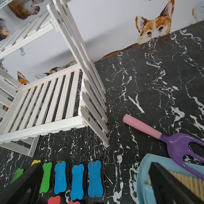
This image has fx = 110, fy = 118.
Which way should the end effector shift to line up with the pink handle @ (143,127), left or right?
right
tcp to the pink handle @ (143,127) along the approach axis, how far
about 17.9 centimeters
